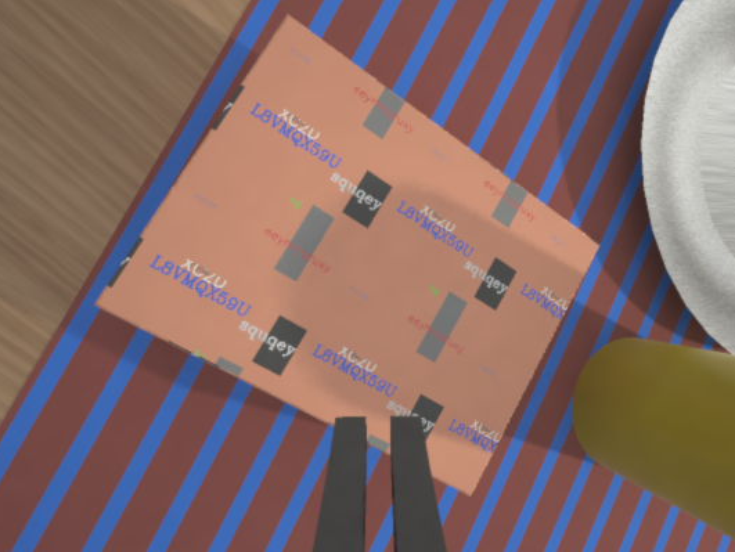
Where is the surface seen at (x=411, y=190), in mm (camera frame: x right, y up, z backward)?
(15, 29, -163)

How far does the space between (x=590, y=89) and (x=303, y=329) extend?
0.185 m

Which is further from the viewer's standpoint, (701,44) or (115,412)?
(701,44)

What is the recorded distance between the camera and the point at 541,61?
0.222 metres

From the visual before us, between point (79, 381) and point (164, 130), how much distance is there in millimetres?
98

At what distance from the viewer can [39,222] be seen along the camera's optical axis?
176 mm

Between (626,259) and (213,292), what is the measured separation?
0.198m

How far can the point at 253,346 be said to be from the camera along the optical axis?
5.97 inches

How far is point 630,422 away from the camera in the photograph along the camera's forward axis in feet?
0.633

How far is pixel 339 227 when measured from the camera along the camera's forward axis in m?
0.158

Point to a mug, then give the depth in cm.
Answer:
(719, 443), 15.6 cm

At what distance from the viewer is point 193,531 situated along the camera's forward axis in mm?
189

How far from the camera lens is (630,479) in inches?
8.09

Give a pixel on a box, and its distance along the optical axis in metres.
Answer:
(355,259), 0.159 metres

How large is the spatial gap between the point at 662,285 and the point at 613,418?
0.272 feet

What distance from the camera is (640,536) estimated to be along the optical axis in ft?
0.786

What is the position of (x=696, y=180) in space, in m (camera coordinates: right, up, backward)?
(0.170, 0.049, -0.238)

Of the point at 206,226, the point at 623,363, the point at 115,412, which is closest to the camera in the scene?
the point at 206,226

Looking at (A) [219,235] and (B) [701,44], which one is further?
(B) [701,44]
